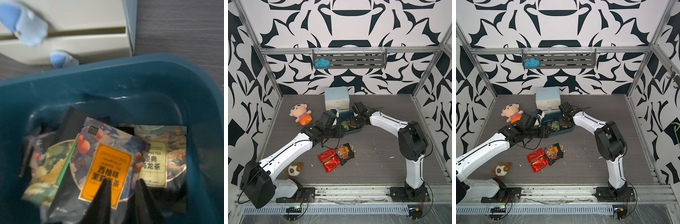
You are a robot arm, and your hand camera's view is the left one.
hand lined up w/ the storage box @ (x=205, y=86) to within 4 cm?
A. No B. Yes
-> A
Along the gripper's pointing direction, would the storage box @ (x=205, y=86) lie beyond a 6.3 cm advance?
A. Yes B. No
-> B
